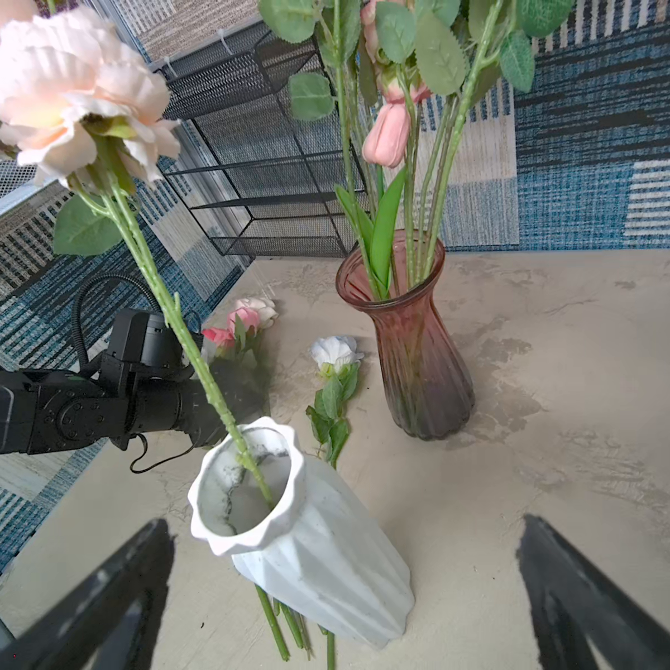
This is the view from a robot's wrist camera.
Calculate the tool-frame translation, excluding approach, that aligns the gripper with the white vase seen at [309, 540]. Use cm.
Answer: Left: 1.9 cm and down: 10.3 cm.
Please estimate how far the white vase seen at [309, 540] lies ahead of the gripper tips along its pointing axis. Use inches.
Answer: 3.0 in.
